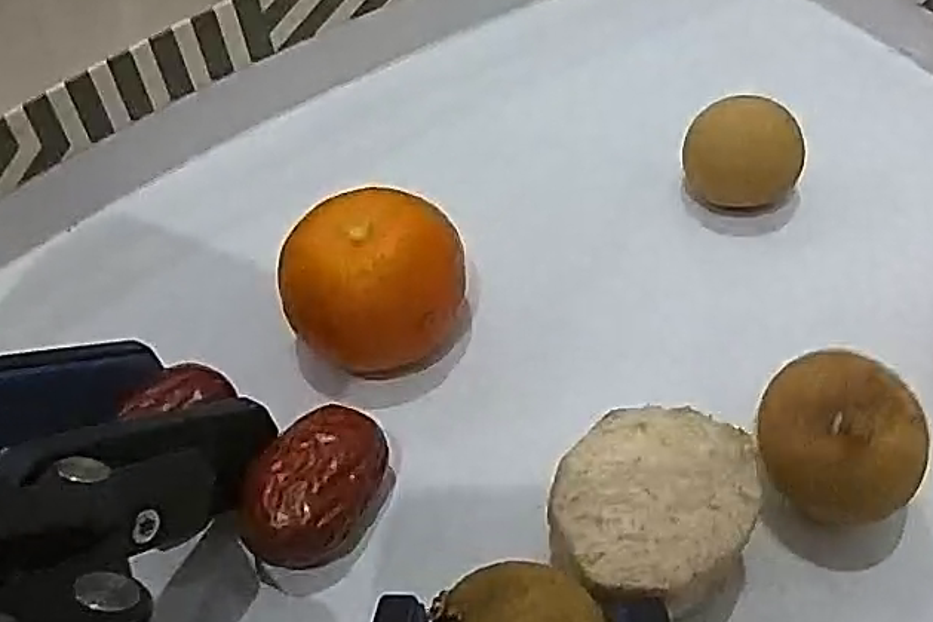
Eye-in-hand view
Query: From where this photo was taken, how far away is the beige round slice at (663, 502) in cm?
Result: I'd estimate 12.6 cm.
